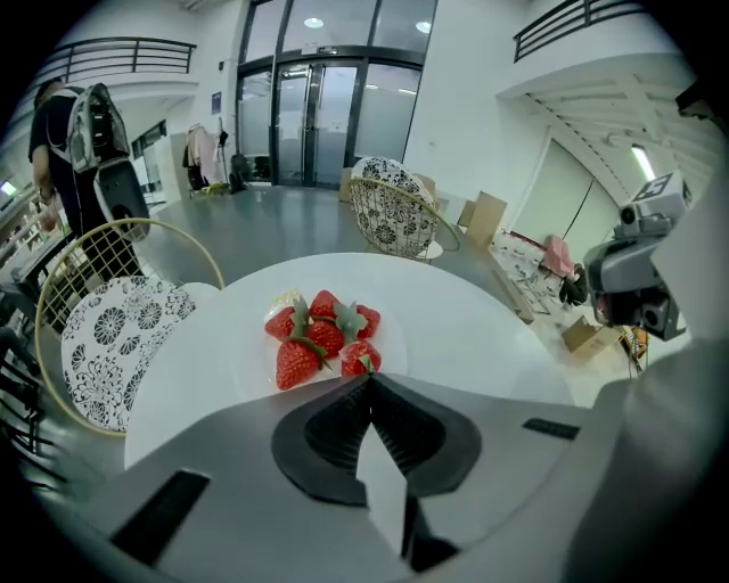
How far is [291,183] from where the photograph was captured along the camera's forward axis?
3064 millimetres

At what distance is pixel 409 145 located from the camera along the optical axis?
222.0 centimetres

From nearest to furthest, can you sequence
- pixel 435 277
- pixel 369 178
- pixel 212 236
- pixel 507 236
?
pixel 435 277
pixel 369 178
pixel 212 236
pixel 507 236

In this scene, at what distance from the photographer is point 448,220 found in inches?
111.52

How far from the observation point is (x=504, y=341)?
7.54 inches

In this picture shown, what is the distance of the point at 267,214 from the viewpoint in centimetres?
212.5

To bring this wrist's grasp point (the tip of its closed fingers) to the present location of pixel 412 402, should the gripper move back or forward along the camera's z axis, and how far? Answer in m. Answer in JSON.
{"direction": "back", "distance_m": 0.041}

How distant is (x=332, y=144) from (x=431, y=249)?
10.449 feet

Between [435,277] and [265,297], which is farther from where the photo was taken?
[435,277]

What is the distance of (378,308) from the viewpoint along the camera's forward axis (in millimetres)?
193

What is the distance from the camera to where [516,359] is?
17.2cm

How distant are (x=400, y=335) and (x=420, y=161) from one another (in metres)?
3.16

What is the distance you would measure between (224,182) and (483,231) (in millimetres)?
5168

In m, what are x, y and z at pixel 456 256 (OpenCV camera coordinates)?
(1.097, -0.407, 1.967)

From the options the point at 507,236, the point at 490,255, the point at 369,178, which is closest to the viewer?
the point at 369,178

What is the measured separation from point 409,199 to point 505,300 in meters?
1.79

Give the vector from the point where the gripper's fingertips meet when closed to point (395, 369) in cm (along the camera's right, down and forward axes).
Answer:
(1.7, 1.7, 3.2)

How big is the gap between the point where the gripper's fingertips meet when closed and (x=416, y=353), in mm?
69

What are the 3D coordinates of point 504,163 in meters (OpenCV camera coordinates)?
(2.323, -2.151, 2.060)

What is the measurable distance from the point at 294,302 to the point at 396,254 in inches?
23.64

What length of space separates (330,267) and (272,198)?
321.6 centimetres

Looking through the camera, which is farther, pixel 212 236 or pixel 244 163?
pixel 244 163

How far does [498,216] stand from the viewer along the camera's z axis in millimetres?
2600

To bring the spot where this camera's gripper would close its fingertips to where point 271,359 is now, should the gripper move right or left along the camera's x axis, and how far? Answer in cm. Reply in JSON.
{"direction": "left", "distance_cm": 9.1}

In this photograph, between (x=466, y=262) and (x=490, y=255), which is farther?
(x=490, y=255)

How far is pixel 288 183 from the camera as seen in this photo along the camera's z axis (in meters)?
3.07

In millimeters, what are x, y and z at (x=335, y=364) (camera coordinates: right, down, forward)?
(-26, 63, 136)
